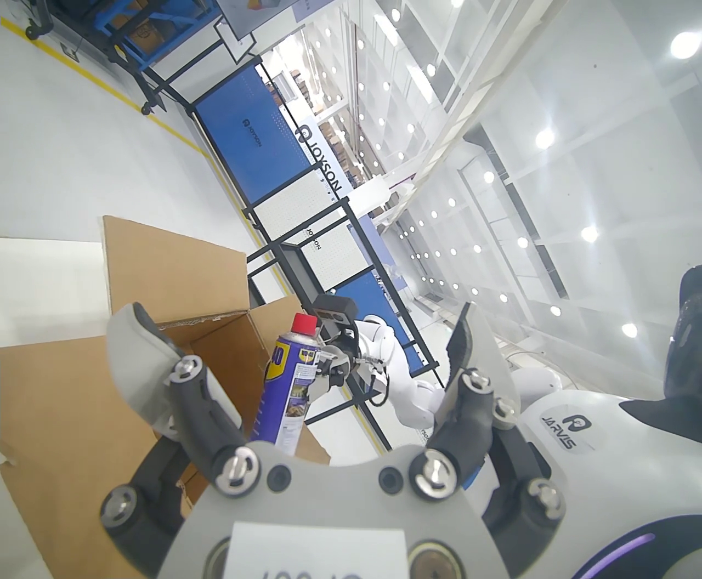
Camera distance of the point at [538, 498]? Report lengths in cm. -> 6.1 centimetres.
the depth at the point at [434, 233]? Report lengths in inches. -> 269.3 inches.
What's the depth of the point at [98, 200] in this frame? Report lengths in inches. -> 52.5 inches.
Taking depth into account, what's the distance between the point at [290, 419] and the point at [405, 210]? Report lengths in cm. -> 744.0 centimetres.
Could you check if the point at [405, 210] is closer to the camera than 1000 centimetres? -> Yes.
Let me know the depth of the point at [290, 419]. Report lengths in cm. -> 26.3 centimetres.
